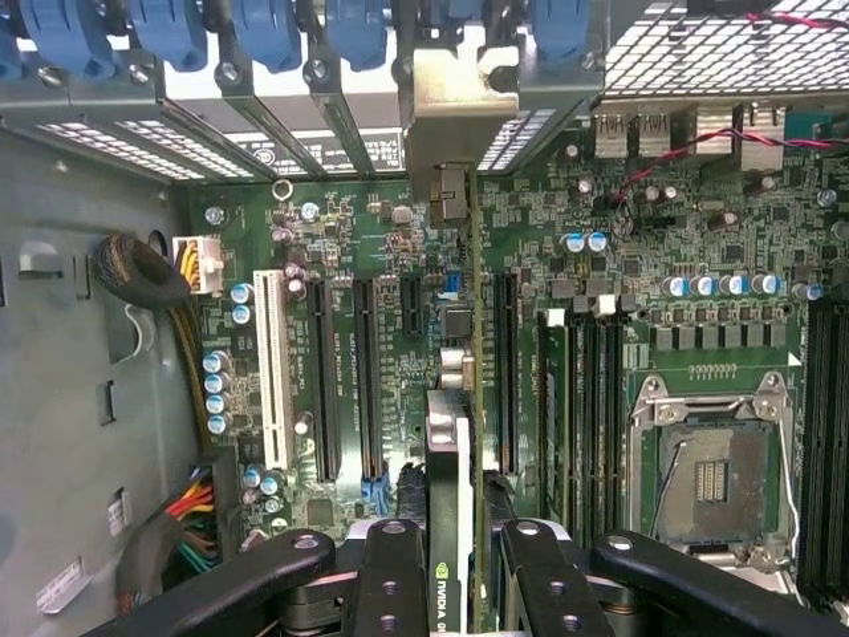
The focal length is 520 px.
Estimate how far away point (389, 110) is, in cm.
13.9
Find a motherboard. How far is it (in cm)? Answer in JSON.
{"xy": [644, 331], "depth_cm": 23.4}
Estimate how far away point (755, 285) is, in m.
0.230
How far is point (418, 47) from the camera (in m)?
0.116
